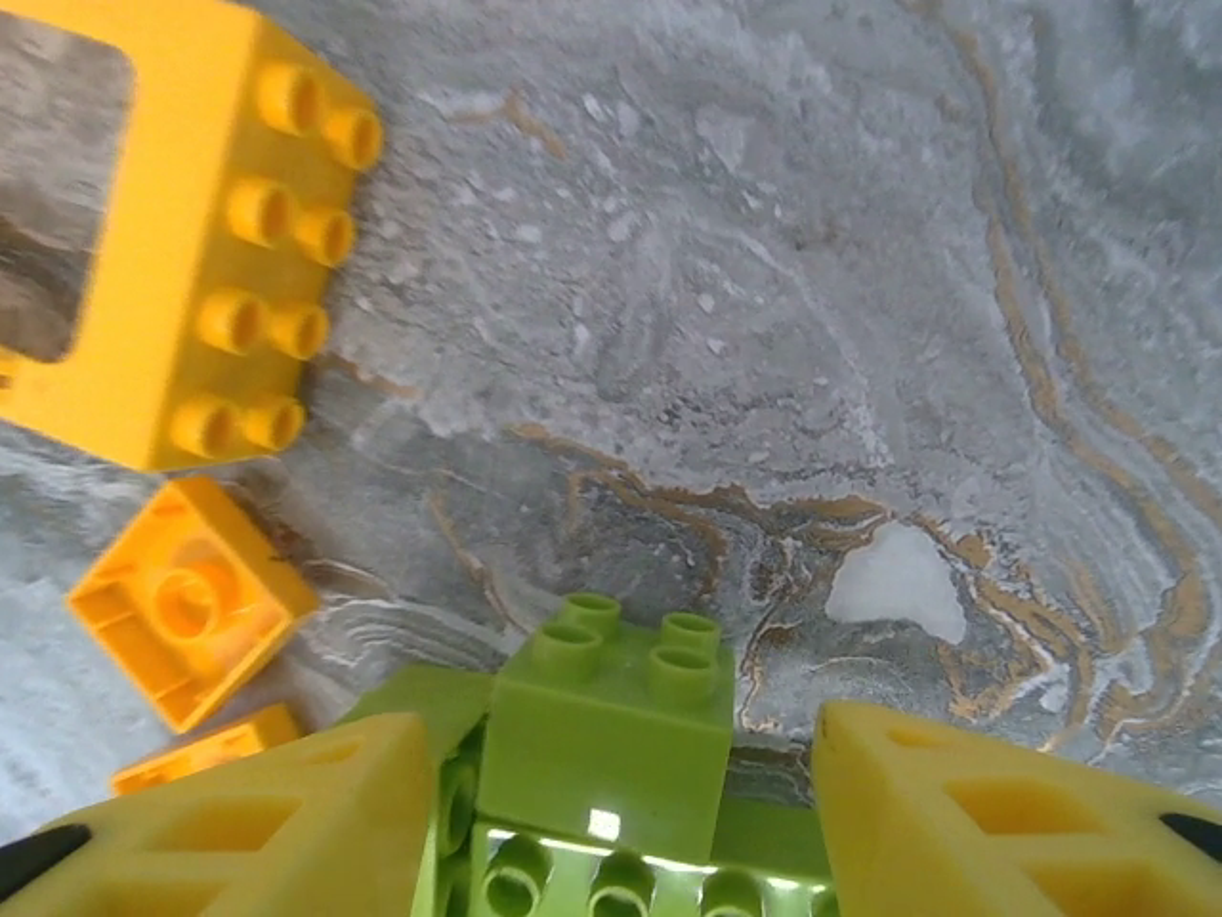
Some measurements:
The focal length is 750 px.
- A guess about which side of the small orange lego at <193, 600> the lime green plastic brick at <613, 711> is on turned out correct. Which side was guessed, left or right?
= right
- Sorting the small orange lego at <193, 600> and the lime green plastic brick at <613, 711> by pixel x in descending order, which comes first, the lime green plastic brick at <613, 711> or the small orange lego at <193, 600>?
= the lime green plastic brick
